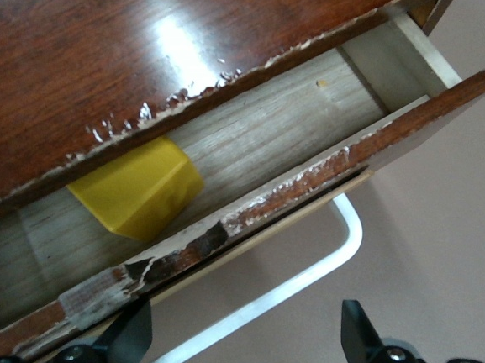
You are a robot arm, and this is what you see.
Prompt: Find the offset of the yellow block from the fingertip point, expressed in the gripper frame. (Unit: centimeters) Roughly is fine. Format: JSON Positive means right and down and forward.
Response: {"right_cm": -5, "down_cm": -6, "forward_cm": -1}

